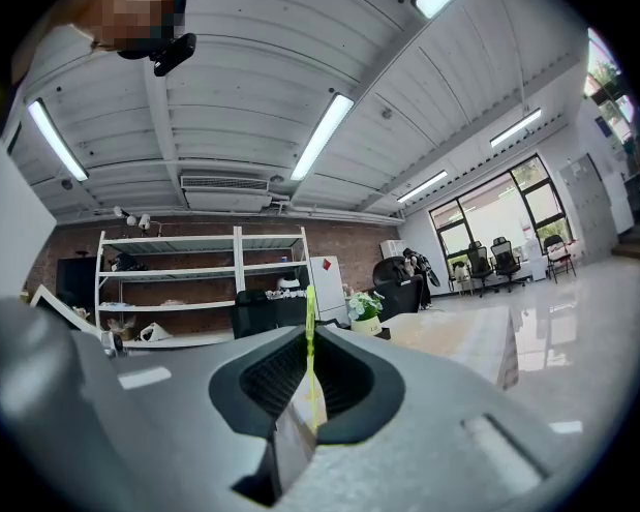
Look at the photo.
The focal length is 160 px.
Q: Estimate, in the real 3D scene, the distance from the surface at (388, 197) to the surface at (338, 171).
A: Around 1.82m.
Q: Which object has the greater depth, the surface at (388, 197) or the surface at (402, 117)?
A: The surface at (388, 197) is further away.
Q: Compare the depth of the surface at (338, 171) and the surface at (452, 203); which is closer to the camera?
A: The surface at (338, 171), I think.
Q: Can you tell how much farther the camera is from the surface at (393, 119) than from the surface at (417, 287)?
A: Depth difference is 0.49m.
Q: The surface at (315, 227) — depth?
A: Its depth is about 3.38m.
